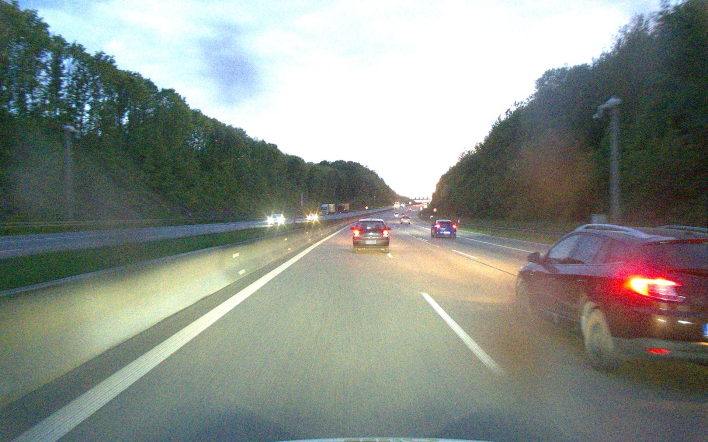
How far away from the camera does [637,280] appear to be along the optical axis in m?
5.48

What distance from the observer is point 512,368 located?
240 inches

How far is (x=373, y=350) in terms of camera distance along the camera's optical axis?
6.90 m

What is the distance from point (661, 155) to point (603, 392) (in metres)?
38.5

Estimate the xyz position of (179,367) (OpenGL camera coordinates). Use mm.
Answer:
(-1813, -1445, -5999)

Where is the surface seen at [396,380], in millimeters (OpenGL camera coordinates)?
(352, -1496, -5719)

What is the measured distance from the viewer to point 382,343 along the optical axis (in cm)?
719

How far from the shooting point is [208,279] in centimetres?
1172

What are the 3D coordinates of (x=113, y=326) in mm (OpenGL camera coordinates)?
(-2873, -1217, -6929)

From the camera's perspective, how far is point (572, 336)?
24.4 feet

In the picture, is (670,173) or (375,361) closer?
(375,361)

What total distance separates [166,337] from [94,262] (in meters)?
1.59

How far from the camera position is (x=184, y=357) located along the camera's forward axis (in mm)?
6354

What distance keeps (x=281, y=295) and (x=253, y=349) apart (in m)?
4.73

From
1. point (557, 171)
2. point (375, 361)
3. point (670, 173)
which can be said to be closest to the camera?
point (375, 361)

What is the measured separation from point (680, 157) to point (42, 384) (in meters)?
43.0

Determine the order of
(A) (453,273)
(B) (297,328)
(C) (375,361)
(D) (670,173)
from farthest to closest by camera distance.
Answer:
(D) (670,173) > (A) (453,273) > (B) (297,328) > (C) (375,361)

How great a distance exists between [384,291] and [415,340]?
4.93 metres

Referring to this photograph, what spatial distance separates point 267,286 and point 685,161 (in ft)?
118

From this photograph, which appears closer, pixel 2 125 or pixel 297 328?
pixel 297 328

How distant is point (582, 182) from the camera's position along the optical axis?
5626 cm

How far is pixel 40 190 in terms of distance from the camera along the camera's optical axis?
2937 inches
